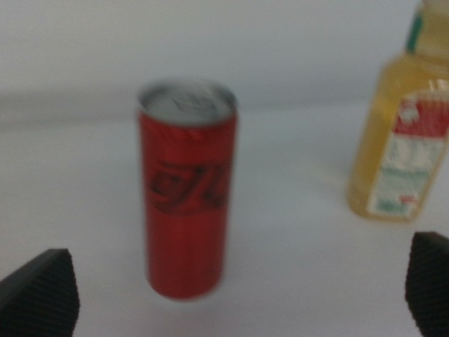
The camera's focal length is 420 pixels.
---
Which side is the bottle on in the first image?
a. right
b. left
a.
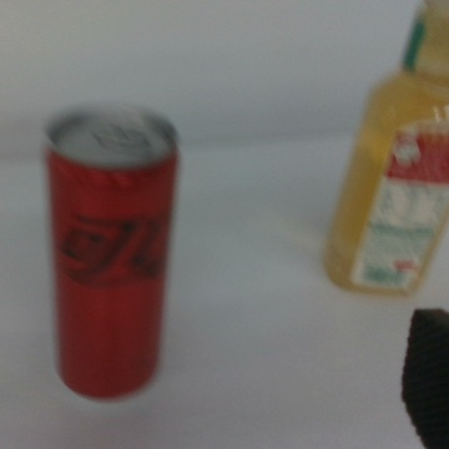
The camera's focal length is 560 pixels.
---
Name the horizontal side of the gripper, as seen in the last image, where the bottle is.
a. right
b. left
a.
